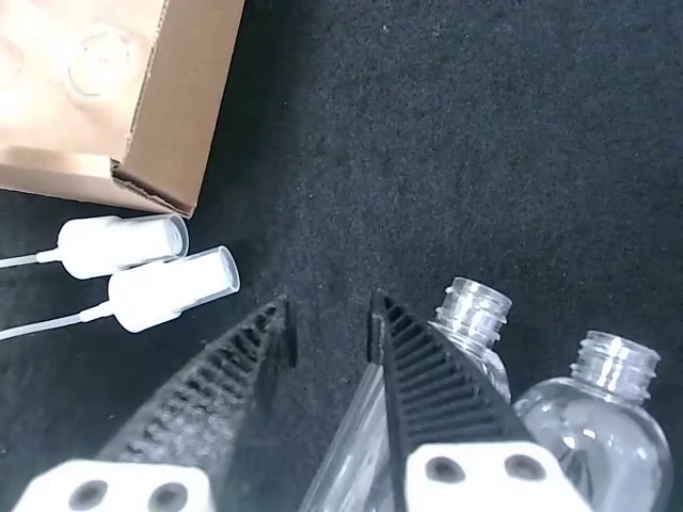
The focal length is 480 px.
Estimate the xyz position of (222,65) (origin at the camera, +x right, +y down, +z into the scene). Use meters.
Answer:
(-0.054, -0.090, 0.234)

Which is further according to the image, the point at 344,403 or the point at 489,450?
the point at 344,403

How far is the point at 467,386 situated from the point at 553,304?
0.354 feet

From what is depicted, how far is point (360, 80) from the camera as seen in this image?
0.230 metres

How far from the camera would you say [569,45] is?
212 millimetres

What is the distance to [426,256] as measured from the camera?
20.8cm

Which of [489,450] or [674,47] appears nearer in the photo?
[489,450]

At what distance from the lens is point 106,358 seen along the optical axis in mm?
227

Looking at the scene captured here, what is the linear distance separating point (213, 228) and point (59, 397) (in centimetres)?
10.7

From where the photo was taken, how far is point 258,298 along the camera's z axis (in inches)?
8.64

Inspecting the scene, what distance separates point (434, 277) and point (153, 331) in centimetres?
13.1

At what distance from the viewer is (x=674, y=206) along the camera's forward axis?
7.52 inches

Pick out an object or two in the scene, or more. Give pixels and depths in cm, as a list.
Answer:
- black counter (479, 127): 21.4 cm

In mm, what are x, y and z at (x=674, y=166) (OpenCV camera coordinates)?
(136, -34, 194)

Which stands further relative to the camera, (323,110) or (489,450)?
(323,110)

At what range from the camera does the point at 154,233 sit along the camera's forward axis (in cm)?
20.7

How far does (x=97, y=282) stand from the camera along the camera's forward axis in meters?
0.231

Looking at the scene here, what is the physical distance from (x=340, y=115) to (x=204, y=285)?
3.98 inches
